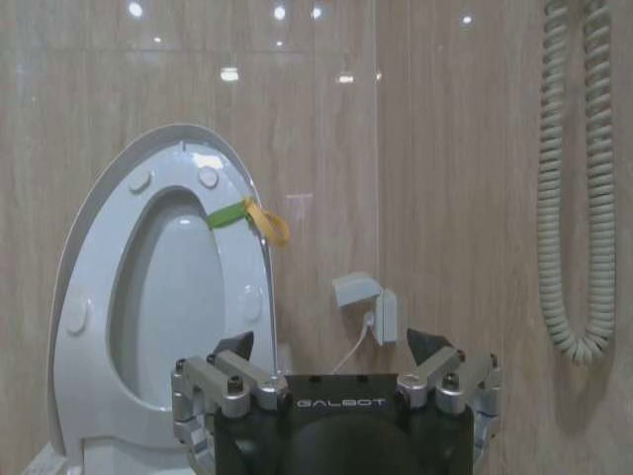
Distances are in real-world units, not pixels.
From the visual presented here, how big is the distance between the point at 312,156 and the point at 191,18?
0.43 m

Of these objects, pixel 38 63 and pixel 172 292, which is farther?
pixel 38 63

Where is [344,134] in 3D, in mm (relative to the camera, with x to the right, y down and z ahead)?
(73, -232, 921)

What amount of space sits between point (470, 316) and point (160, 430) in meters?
0.51

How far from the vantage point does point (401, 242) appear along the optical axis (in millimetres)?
737

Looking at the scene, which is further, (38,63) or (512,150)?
(38,63)

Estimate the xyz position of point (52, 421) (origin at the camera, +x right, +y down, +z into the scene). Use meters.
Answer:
(-0.446, 0.227, 0.520)

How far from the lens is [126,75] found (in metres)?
0.85

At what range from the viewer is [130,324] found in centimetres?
58.3

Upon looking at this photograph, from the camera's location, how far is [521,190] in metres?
0.35

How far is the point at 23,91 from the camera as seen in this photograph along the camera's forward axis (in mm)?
819

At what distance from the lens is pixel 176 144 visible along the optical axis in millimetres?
655

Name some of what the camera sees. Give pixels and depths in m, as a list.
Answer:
- lid (163, 287): 0.613 m

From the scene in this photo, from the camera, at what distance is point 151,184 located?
23.95 inches

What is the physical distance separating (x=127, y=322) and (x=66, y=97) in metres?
0.57

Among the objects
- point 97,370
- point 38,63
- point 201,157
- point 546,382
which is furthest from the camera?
point 38,63

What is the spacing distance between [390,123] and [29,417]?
42.44 inches

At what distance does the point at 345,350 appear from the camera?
2.984 ft
